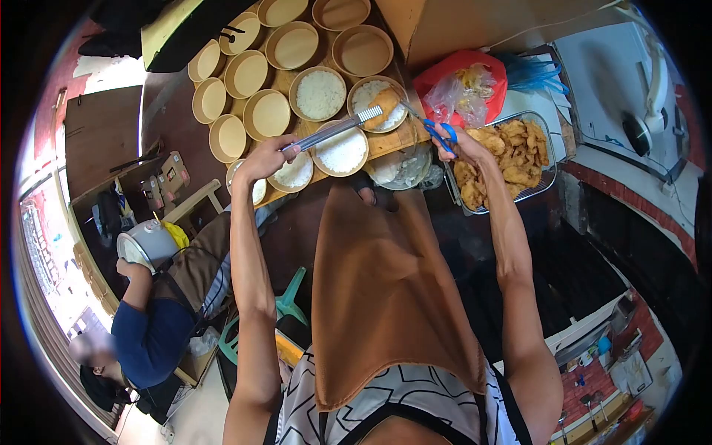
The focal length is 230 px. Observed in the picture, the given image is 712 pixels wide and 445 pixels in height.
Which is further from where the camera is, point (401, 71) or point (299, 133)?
point (299, 133)

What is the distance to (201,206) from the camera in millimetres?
1512

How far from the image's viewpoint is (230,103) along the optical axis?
0.506 meters

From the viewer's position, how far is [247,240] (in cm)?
35.2

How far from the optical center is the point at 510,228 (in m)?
0.374

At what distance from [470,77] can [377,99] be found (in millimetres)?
285

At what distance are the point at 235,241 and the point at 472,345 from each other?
39.8cm

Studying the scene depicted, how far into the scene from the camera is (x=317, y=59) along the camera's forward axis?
0.465 metres

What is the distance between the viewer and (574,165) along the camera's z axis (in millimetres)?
1008

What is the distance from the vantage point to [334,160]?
1.899ft

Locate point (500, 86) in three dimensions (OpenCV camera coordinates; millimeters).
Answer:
(386, -406, 475)

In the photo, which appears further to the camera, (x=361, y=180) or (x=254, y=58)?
(x=361, y=180)

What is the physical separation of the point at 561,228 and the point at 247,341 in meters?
1.990

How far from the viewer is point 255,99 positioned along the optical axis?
497 millimetres

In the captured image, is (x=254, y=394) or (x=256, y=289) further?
(x=256, y=289)

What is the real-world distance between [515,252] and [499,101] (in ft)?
1.559

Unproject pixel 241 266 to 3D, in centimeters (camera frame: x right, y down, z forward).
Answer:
(-21.3, 6.6, 34.4)

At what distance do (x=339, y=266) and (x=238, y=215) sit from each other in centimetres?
22.2

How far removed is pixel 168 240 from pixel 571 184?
8.325 feet

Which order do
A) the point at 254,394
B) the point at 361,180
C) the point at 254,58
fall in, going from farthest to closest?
1. the point at 361,180
2. the point at 254,58
3. the point at 254,394

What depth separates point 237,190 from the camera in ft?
1.114

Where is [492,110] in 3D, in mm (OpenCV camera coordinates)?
(389, -359, 550)

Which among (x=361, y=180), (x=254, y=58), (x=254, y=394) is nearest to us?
(x=254, y=394)
